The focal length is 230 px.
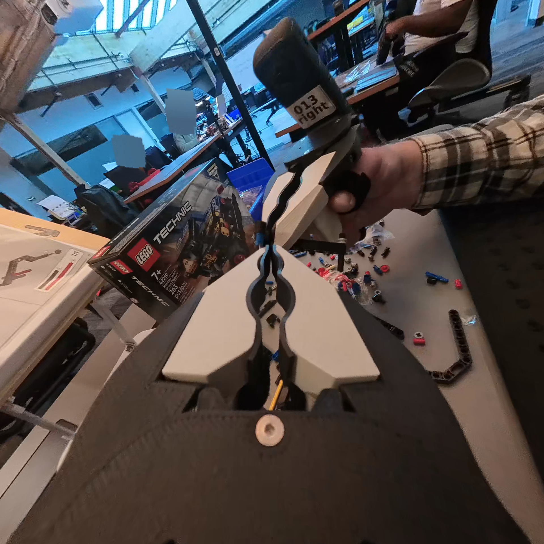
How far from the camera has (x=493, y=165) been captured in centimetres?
23.7

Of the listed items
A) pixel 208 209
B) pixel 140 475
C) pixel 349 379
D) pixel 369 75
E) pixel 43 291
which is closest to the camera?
pixel 140 475

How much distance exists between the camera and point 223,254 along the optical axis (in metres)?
0.386

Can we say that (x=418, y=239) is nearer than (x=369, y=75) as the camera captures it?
Yes

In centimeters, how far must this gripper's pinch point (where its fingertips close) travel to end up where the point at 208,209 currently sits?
25.7

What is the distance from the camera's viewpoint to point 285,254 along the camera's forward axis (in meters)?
0.120

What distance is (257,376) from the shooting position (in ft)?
0.899

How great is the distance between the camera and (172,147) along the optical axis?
135.47 inches

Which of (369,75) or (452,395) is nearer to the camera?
(452,395)

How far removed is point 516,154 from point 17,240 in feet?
1.934

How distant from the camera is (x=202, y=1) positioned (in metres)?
4.502

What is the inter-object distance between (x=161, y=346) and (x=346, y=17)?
2770 millimetres

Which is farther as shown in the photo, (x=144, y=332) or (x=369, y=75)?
(x=369, y=75)

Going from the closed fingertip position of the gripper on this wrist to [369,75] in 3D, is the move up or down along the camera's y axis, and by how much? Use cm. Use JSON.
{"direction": "up", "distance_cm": 118.0}

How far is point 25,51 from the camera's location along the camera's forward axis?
12.233ft

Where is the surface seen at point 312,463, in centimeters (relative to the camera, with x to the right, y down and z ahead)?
(0.8, 3.7, 4.4)

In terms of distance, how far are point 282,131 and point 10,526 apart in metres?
1.834

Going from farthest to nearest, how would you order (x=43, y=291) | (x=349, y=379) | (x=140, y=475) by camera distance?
(x=43, y=291), (x=349, y=379), (x=140, y=475)

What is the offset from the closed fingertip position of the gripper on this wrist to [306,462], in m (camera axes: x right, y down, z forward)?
(0.007, 0.053, -0.107)

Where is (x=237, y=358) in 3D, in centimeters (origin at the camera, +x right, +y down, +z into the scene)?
(-1.0, 2.6, 6.8)

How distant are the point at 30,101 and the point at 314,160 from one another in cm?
799.3

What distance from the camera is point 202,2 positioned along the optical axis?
451.0cm

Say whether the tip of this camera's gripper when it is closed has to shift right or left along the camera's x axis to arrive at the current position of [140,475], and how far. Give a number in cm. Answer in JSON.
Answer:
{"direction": "left", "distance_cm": 2.5}

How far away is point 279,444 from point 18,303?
36.0cm

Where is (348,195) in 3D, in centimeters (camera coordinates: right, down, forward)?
(6.1, -6.0, 18.0)

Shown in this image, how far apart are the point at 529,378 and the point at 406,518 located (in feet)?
0.687

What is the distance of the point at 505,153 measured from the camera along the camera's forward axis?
0.231m
